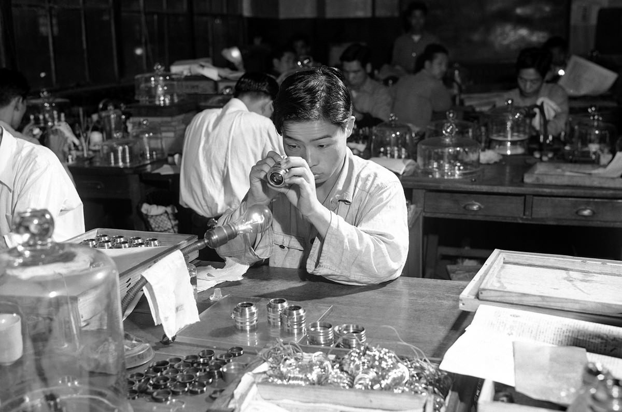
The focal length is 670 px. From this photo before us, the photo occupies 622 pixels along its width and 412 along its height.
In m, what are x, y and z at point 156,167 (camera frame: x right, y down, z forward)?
(-1.11, -0.28, 4.78)

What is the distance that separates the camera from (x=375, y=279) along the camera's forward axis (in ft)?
6.70

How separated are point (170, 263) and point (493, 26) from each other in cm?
981

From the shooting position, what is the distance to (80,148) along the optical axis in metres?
5.27

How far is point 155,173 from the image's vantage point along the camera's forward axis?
15.3 ft

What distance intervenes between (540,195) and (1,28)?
4244 millimetres

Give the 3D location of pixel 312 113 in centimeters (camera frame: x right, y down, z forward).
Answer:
(0, -29, 204)

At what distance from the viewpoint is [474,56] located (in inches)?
417

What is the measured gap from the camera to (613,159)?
3939 mm

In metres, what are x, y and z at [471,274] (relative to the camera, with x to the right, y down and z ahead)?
(0.88, 0.38, 3.66)

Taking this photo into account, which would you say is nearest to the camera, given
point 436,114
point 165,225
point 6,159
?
point 6,159

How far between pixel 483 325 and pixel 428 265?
319 cm

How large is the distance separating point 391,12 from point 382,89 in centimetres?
421

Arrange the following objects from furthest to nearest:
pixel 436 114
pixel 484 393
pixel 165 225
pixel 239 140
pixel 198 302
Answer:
pixel 436 114 > pixel 165 225 > pixel 239 140 > pixel 198 302 > pixel 484 393

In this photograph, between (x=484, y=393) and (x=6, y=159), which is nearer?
(x=484, y=393)

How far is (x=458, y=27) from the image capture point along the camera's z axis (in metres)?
10.5

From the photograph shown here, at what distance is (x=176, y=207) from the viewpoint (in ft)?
15.5

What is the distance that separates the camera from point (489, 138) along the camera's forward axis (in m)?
5.16

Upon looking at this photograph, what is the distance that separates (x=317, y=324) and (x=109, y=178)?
3.41m

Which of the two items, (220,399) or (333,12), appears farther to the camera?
(333,12)

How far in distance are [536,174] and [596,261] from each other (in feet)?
6.63

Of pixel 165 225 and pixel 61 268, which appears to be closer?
pixel 61 268

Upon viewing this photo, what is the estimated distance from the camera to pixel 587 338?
150 cm
